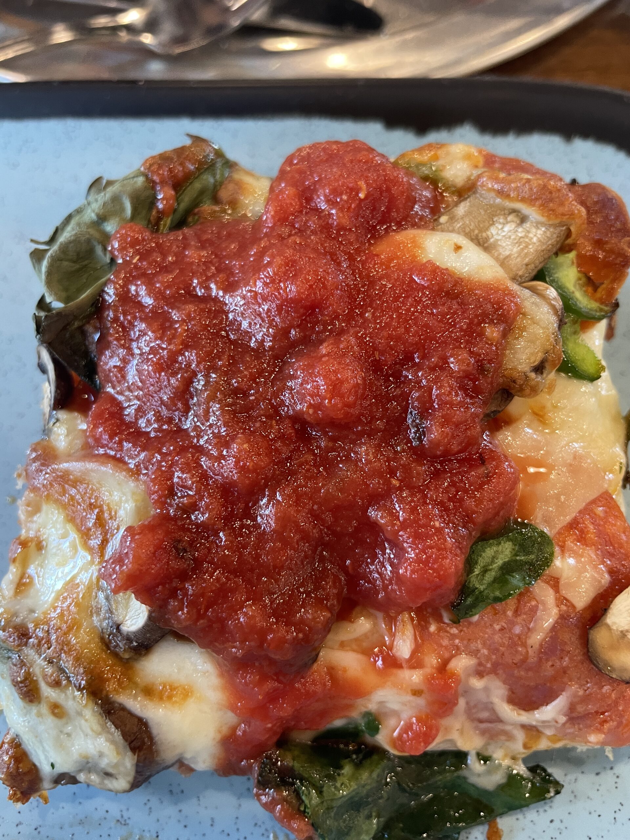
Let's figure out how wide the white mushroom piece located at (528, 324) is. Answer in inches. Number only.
0.8
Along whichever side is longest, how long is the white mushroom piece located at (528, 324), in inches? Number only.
1.2
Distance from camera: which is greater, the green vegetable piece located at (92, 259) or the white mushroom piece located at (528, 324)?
green vegetable piece
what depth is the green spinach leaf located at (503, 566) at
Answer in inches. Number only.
5.3
